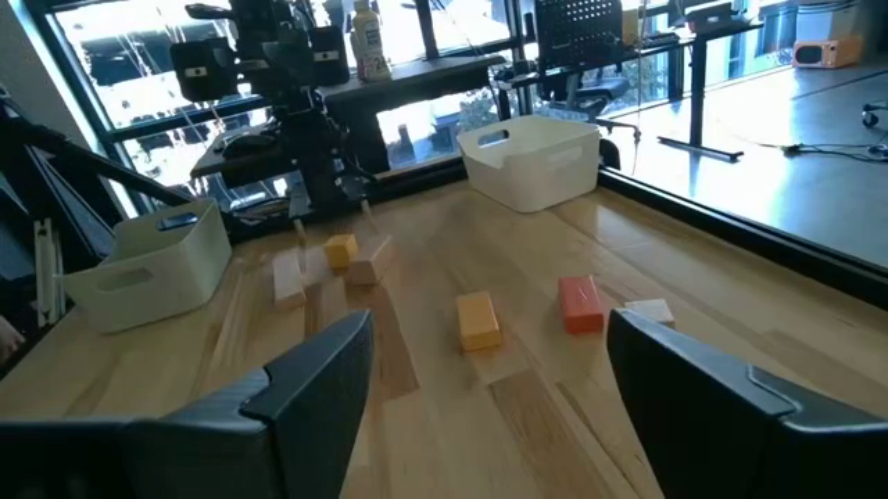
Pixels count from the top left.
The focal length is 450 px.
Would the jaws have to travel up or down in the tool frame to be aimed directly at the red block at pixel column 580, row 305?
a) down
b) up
a)
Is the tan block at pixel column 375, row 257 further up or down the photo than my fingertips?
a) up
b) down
a)
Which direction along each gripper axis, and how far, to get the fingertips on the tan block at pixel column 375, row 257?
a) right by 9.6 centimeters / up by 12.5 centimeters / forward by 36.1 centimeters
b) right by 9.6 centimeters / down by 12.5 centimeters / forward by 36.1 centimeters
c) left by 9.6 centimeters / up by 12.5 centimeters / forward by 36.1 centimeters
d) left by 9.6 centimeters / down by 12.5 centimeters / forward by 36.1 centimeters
d)
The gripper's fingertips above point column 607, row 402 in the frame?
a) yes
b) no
a)
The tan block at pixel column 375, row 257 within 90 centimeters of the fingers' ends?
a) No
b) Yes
b)
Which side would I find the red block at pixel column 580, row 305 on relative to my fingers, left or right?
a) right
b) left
a)
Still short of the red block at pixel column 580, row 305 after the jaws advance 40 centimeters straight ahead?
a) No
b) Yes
a)
